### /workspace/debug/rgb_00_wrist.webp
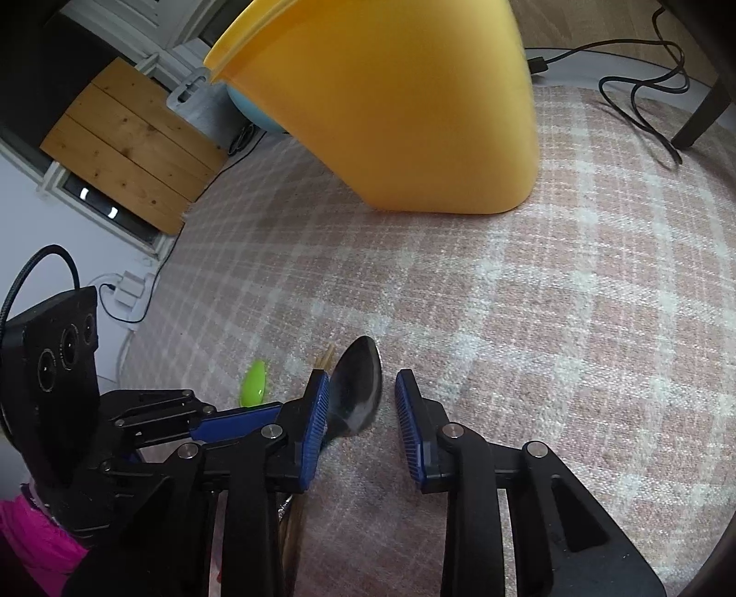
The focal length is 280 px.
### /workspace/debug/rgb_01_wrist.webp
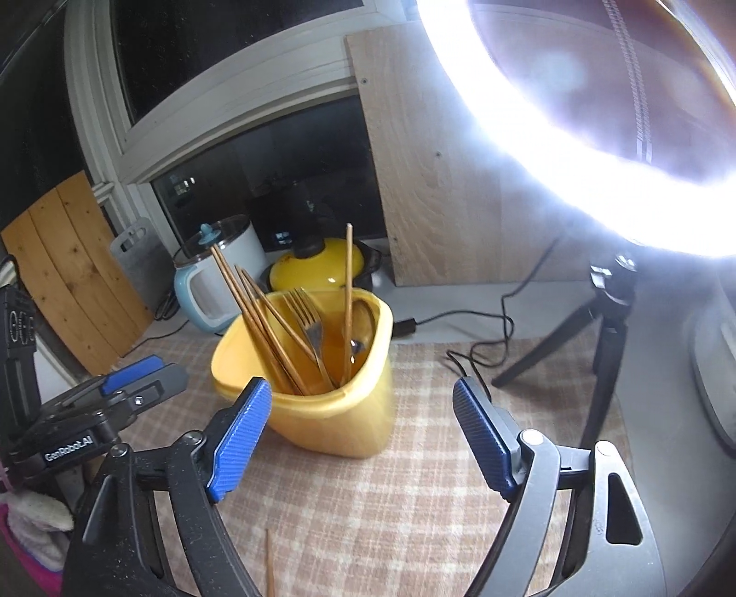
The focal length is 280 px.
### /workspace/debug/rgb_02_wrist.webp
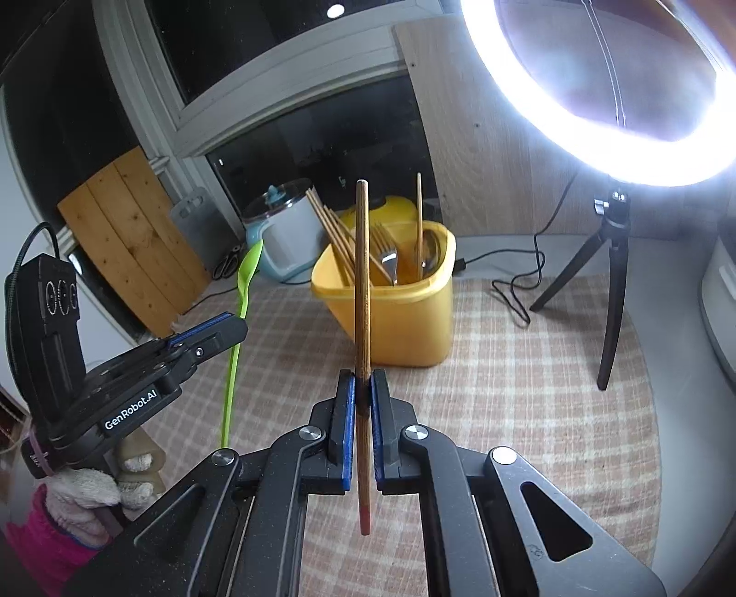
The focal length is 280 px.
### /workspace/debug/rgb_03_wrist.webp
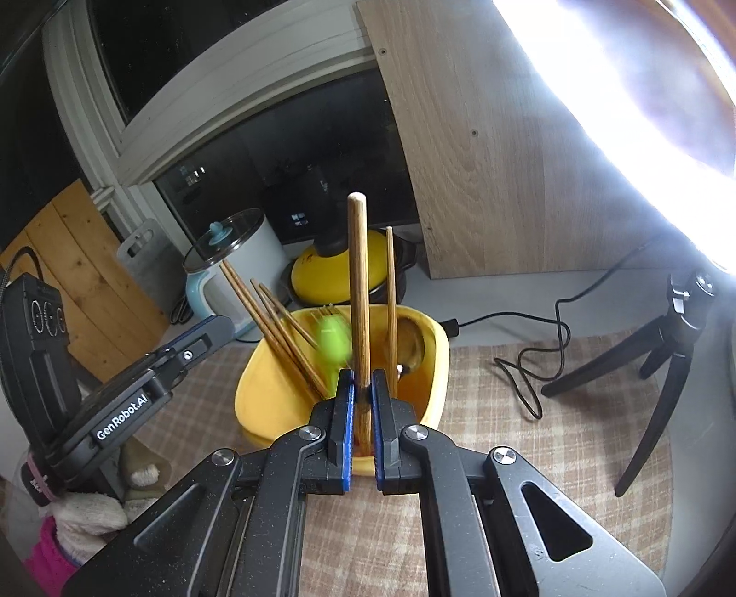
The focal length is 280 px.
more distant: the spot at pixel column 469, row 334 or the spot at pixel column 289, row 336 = The spot at pixel column 469, row 334.
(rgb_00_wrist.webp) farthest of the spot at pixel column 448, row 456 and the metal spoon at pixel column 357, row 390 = The metal spoon at pixel column 357, row 390.
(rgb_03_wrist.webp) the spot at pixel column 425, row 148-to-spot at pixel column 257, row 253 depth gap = 113mm.
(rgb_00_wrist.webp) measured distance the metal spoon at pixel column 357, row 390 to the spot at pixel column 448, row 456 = 62mm.
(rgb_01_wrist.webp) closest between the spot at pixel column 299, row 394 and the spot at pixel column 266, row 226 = The spot at pixel column 299, row 394.
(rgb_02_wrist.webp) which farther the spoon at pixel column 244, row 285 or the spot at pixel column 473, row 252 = The spot at pixel column 473, row 252.
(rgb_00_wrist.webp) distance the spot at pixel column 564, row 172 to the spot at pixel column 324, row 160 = 139mm.
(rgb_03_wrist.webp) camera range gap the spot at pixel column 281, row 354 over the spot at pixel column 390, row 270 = 31mm.
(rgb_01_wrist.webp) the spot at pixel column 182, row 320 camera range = 545mm.
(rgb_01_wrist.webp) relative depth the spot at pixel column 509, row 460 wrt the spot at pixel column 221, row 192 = -483mm.
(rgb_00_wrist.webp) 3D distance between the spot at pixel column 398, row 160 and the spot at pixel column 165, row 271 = 518mm.
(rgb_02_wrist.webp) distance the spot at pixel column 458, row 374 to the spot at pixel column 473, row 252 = 240mm.
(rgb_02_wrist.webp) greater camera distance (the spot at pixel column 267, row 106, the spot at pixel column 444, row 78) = The spot at pixel column 267, row 106.
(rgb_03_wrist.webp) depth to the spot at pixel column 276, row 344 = 218mm.
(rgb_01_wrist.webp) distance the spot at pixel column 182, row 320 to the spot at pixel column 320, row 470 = 482mm.
